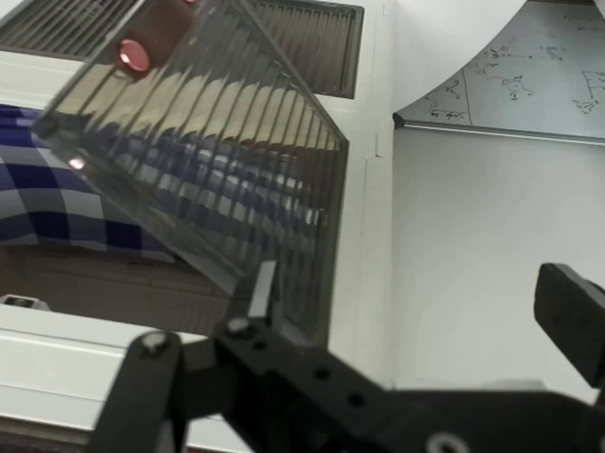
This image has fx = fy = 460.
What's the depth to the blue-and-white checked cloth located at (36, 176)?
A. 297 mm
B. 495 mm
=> B. 495 mm
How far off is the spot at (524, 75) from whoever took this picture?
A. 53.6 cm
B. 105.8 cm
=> B. 105.8 cm
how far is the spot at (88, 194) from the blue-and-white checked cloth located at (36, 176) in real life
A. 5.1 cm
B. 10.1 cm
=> A. 5.1 cm
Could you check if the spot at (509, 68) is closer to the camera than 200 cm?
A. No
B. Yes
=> B. Yes
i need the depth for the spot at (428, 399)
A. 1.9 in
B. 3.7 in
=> B. 3.7 in
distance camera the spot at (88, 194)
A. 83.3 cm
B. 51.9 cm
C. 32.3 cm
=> B. 51.9 cm
